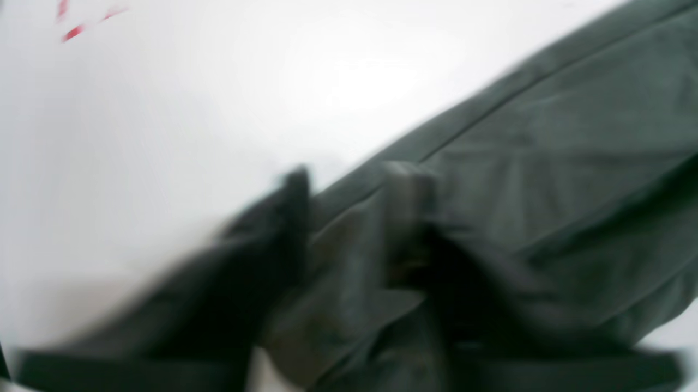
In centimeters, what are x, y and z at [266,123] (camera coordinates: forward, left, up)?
(19.3, 5.7, 4.9)

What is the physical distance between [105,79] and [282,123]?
0.538 ft

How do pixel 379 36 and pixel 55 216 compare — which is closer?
pixel 379 36

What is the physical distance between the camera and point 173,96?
0.214 meters

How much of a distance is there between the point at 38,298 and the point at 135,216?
0.431 feet

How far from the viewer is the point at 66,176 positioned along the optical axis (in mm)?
243

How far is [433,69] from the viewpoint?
0.541 ft

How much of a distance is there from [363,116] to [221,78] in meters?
0.107

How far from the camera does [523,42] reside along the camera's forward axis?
0.152m

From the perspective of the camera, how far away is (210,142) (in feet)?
0.670

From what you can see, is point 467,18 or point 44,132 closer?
point 467,18

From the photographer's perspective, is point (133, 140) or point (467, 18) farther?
point (133, 140)

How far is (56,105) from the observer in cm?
24.6

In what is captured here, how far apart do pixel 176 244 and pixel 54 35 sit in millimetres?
221

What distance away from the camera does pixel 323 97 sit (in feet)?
0.599

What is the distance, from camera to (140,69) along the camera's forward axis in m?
0.222

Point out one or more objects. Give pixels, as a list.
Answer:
- t-shirt (545, 136)

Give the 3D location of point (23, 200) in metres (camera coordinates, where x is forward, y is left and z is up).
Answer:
(0.255, 0.293, -0.001)
